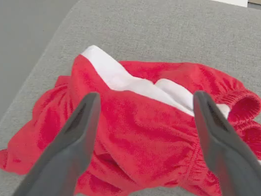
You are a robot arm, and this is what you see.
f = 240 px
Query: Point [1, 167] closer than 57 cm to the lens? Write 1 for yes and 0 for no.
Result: 1
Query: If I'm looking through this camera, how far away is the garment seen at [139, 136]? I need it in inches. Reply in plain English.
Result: Seen from the camera, the garment seen at [139, 136] lies at a depth of 8 in.
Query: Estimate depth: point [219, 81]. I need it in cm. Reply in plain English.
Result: Point [219, 81] has a depth from the camera of 21 cm.
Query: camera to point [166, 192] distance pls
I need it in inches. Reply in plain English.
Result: Along the camera's viewing axis, point [166, 192] is 9 in out.
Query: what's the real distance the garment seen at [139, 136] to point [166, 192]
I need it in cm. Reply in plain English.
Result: The garment seen at [139, 136] and point [166, 192] are 7 cm apart.
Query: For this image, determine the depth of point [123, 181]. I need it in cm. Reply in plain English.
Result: The estimated depth of point [123, 181] from the camera is 20 cm.
